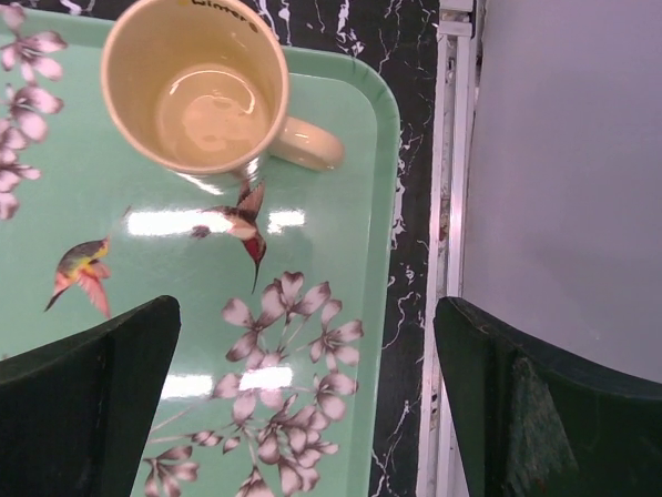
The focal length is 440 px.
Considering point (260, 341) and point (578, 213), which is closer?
point (578, 213)

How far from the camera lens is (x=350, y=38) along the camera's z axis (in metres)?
0.300

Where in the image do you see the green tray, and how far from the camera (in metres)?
(340,263), 0.307 metres

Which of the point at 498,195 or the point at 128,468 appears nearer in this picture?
the point at 128,468

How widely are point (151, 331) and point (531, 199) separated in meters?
0.254

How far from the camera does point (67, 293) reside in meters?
0.276

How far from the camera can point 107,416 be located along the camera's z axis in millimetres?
96

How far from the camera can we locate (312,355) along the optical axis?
309 millimetres

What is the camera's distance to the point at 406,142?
31.3cm

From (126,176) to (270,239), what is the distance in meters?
0.099

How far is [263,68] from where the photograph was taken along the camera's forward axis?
0.228 meters

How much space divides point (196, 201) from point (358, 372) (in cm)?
16.5

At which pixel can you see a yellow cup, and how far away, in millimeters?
(197, 84), 274 millimeters

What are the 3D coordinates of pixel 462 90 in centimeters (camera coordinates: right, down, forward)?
(10.0, -11.9, 33.0)

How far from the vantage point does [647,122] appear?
209mm

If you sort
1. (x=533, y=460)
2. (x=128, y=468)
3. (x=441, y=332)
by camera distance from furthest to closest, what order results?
1. (x=441, y=332)
2. (x=128, y=468)
3. (x=533, y=460)

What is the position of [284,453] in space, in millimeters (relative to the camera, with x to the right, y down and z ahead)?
(-34, 148, 311)

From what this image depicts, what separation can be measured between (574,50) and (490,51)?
9.2cm

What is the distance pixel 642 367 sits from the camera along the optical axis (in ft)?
0.679
